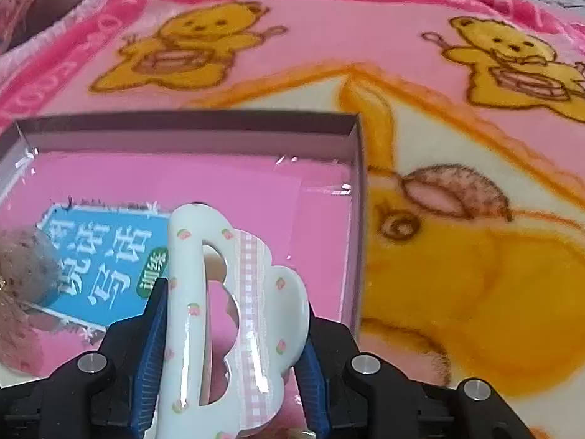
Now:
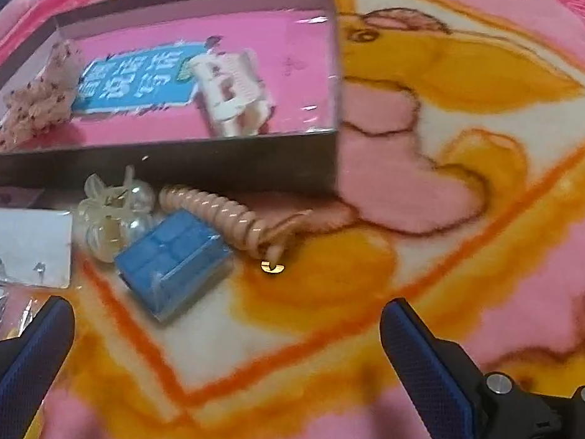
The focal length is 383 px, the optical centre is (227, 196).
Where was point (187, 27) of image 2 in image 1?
[170, 170]
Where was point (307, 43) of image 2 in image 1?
[321, 239]
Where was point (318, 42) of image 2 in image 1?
[337, 239]
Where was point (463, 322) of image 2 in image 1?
out of view
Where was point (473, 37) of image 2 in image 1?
[539, 224]
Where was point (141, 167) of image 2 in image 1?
out of view
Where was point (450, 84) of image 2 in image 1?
[496, 338]
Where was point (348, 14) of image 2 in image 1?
[382, 172]
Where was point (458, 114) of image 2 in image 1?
hidden
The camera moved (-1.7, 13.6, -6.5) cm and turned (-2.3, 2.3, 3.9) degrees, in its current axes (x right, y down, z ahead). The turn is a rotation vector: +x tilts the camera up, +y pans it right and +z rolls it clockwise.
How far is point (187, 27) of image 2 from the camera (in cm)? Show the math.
Match in image 1: (170, 170)
Lens distortion: too large to triangulate
Depth ≈ 33.8 cm
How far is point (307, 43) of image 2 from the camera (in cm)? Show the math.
Match in image 1: (321, 239)
Lens distortion: too large to triangulate
Depth ≈ 28.0 cm
